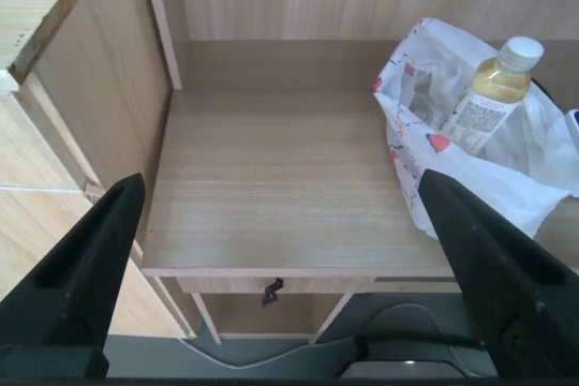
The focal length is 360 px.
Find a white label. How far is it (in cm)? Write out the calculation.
Position in the image: (479, 114)
Edges: (458, 103), (495, 129)
Apparent size = √((495 − 458)² + (129 − 103)²) = 45 px
True size ≈ 5.8 cm
Depth = focal length × true size / apparent size = 360 × 5.8 / 45 = 46.4 cm
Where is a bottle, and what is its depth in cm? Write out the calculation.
Position in the image: (494, 94)
Edges: (473, 77), (515, 106)
Apparent size = √((515 − 473)² + (106 − 77)²) = 51 px
True size ≈ 6.0 cm
Depth = focal length × true size / apparent size = 360 × 6.0 / 51 = 42.4 cm
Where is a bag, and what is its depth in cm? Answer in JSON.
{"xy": [427, 78], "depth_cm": 58.0}
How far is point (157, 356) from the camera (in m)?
1.044
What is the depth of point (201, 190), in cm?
49.8
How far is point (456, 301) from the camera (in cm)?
113.5
